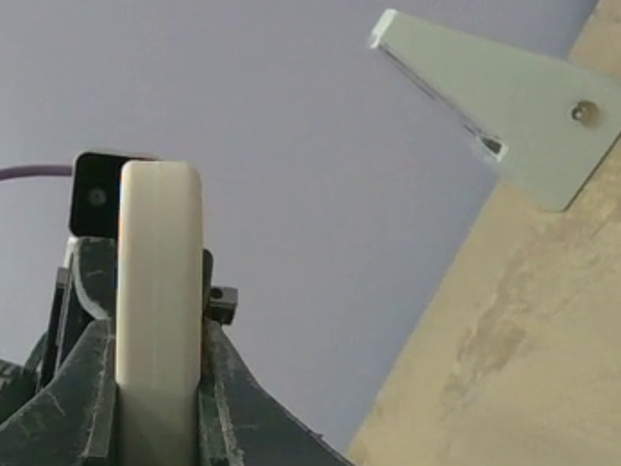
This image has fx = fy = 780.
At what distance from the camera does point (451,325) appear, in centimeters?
Along the camera's viewing axis, point (451,325) is 72.5 cm out.
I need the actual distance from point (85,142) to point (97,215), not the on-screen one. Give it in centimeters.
The direct distance between point (85,142) and point (97,215) works out to 48.8 cm.
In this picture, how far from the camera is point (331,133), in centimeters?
From where the picture was taken, point (331,133) is about 83.2 cm away.
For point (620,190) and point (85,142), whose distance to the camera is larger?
Between point (85,142) and point (620,190), the one that lies farther from the camera is point (85,142).
